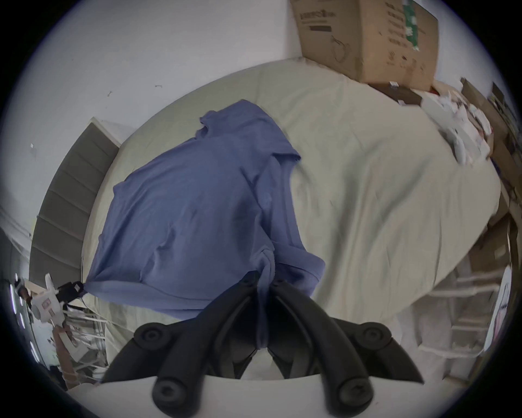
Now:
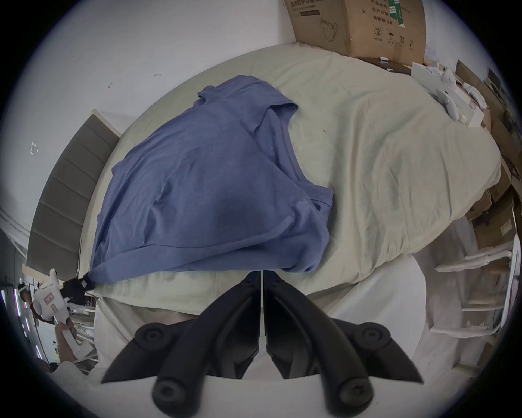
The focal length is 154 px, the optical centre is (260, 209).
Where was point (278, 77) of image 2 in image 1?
[286, 113]
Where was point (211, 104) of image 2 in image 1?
[214, 139]
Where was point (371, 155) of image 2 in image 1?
[372, 234]
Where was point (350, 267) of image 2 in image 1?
hidden
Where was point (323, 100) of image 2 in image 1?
[334, 152]
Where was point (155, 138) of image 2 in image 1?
[156, 166]
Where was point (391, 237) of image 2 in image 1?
[371, 314]
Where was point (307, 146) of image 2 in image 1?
[311, 220]
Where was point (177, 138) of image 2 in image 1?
[179, 175]
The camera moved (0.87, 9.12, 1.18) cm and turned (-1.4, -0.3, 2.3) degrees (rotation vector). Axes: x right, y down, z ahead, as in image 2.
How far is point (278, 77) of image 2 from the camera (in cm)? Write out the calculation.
Same point in image 1: (286, 113)
Lens distortion: too large to triangulate
Depth ≈ 30.7 cm
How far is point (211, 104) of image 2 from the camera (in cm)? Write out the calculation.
Same point in image 1: (214, 139)
Lens distortion: too large to triangulate
Depth ≈ 31.1 cm
